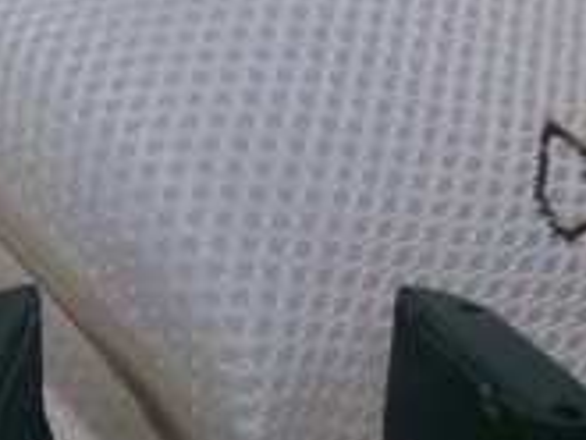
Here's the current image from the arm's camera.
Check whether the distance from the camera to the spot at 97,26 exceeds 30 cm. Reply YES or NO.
NO.
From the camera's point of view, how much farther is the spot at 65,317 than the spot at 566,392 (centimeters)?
4 cm.
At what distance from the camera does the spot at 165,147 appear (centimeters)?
12 cm.
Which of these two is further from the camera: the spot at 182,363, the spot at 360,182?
The spot at 360,182.
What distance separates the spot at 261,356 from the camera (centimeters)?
10 cm.
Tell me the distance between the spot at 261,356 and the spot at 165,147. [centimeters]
4 cm.
